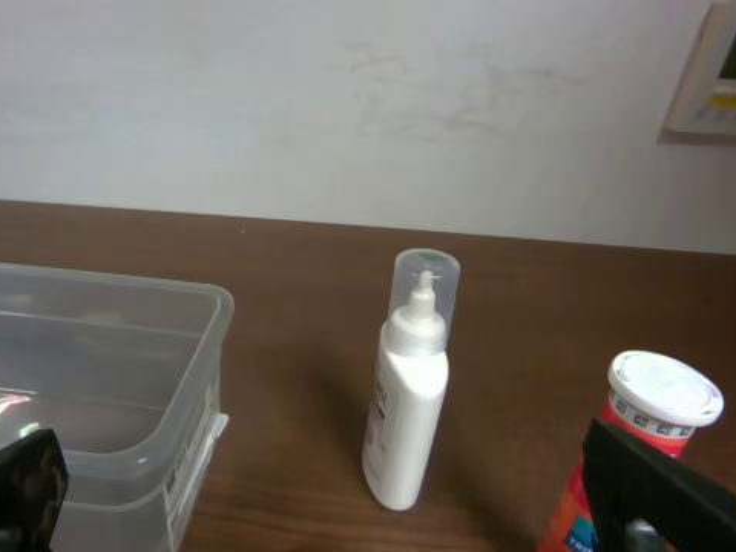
Input: How far off is the bottle at 413,382 from the hand's fingertips?
A: 5.8 inches B: 8.8 inches
Output: A
Input: need to line the fingers up with the tube at 575,511, which way, left or right?
A: left B: right
Output: B
Input: So how far away from us is the tube at 575,511 in this picture?
A: 1.8 inches B: 3.4 inches
Output: B
